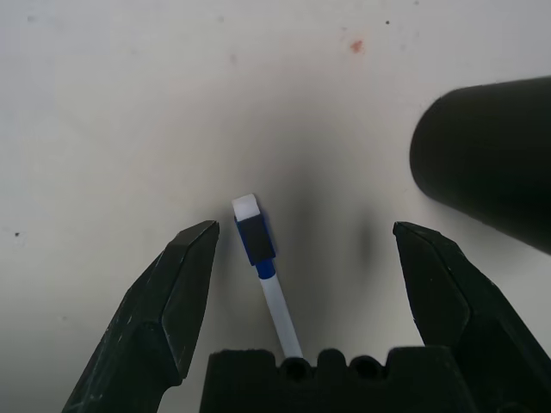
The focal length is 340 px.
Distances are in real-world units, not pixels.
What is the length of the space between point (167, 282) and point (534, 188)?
12.0 cm

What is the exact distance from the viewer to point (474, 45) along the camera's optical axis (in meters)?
0.165

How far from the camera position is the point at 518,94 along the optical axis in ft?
0.418

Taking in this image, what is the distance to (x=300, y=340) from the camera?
0.628 ft

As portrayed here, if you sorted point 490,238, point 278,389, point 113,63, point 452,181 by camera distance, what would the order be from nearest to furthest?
point 278,389
point 113,63
point 452,181
point 490,238

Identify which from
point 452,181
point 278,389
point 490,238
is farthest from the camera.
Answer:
point 490,238

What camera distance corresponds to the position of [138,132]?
0.455 ft

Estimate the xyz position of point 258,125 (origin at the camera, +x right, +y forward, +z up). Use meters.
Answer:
(-0.006, 0.150, 0.035)

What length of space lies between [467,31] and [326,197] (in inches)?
4.08

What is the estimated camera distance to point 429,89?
0.166 m

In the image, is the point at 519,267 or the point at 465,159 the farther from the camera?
the point at 519,267

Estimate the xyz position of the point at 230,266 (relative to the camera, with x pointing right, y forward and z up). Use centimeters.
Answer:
(-2.0, 16.7, -3.0)

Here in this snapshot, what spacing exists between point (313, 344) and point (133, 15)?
182 millimetres

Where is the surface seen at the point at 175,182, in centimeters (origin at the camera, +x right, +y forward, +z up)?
(-4.2, 14.8, 0.9)

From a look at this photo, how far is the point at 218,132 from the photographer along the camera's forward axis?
147mm

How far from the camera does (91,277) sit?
151mm

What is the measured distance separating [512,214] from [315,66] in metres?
0.098

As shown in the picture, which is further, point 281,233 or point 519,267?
point 519,267

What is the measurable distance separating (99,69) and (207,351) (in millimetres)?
141

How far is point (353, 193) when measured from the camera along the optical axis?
17.2 cm

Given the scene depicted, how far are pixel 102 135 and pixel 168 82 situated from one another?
34 millimetres

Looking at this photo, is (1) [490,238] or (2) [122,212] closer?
(2) [122,212]

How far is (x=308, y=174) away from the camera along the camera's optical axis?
163 millimetres
